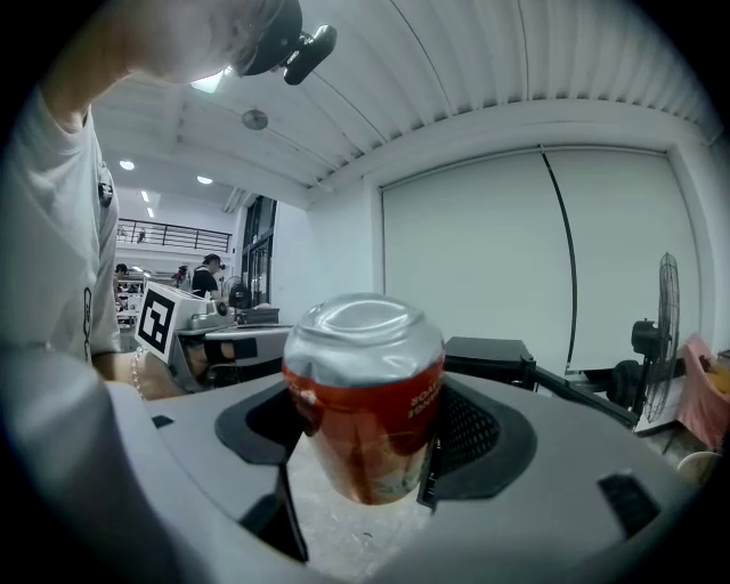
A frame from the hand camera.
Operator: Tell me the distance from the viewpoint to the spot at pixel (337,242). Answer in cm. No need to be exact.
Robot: approx. 198 cm
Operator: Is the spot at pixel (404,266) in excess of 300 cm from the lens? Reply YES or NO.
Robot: NO
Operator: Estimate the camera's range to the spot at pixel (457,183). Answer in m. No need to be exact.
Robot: approx. 1.35 m
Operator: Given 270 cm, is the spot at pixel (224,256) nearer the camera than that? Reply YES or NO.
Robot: NO
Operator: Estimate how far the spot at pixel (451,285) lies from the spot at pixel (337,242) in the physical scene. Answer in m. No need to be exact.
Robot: approx. 1.33 m
